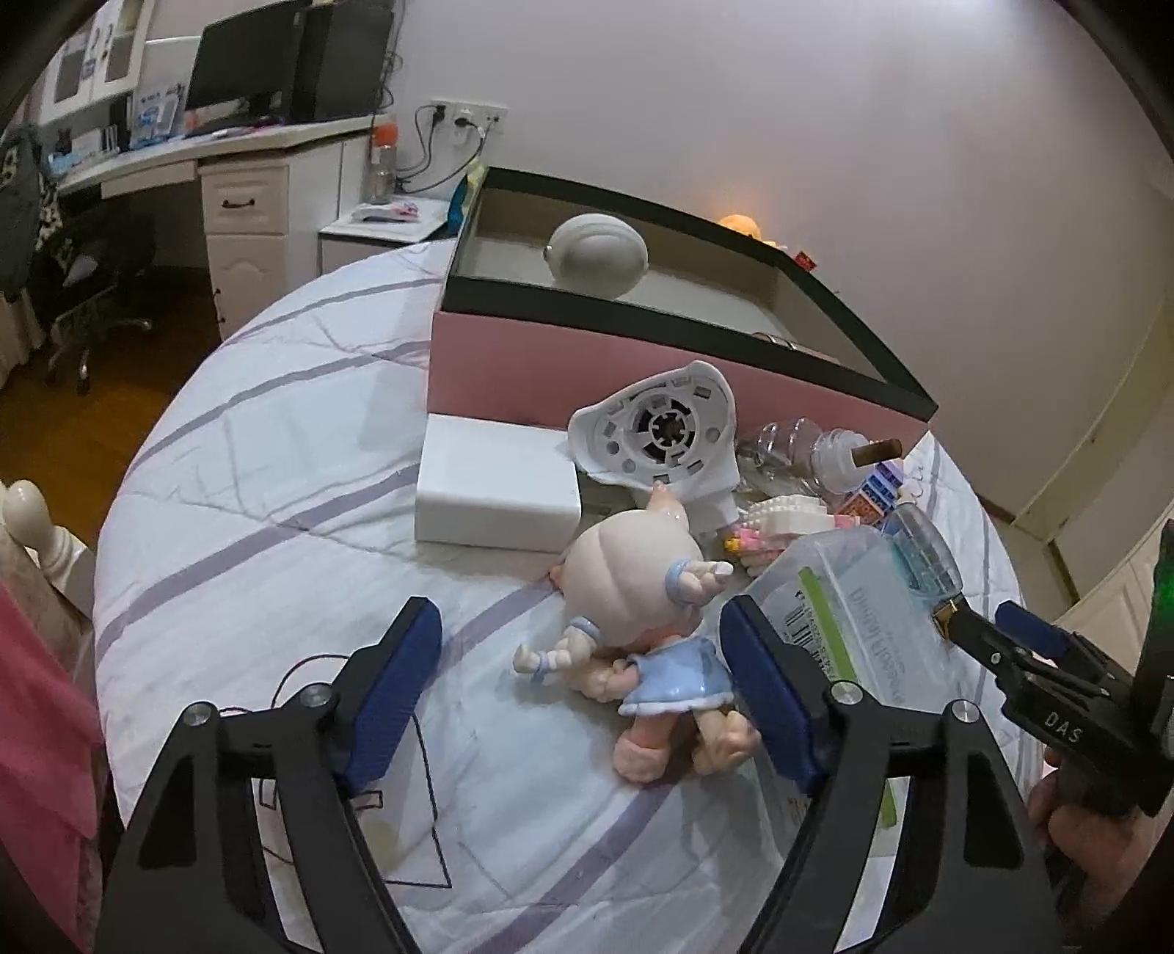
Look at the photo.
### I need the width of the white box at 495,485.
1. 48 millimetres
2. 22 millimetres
1

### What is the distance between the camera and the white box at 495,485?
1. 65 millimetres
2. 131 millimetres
2

